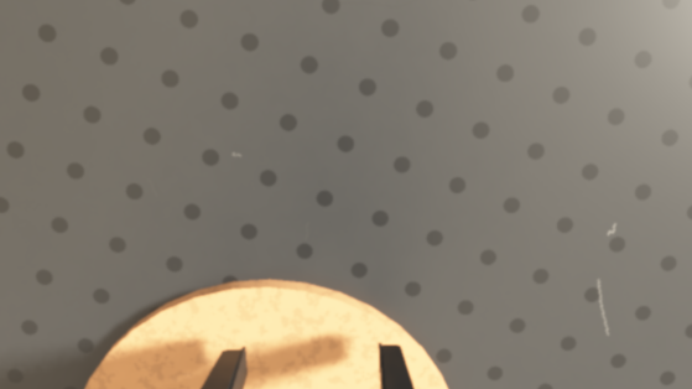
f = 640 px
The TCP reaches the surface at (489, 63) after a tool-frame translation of 3.6 cm right, 5.8 cm up and 1.4 cm forward.
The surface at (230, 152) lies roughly 4.5 cm from the fingertips.
